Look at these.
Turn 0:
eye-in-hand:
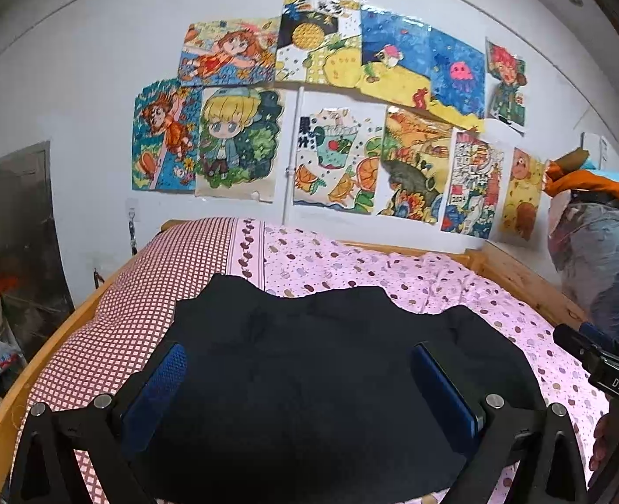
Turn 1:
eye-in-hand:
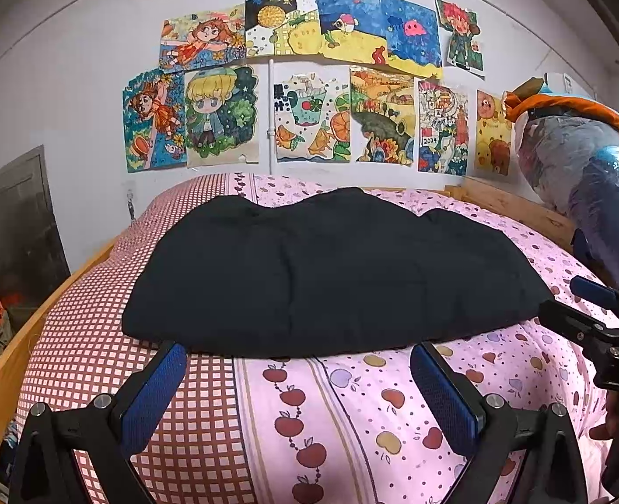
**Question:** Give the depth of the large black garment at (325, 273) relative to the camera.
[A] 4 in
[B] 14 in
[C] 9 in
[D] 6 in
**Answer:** C

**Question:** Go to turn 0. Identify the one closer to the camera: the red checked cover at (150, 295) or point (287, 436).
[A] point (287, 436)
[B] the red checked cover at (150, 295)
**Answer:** A

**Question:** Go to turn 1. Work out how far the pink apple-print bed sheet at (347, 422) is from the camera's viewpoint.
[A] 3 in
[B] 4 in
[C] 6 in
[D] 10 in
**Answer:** C

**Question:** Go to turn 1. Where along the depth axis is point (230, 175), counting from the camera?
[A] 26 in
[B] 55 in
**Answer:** A

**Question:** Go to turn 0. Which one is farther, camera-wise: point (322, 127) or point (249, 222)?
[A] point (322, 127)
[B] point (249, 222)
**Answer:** A

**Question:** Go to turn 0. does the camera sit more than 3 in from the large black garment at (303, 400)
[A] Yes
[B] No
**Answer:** A

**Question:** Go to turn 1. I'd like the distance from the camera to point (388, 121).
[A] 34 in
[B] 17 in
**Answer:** A

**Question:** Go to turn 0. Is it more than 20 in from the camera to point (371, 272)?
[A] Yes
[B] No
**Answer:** A

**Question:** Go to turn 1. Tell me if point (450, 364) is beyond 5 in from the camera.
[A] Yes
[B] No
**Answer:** A

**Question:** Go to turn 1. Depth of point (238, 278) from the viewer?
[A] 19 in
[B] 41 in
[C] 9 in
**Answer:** C

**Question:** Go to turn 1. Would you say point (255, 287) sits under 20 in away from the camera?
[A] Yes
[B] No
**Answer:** A

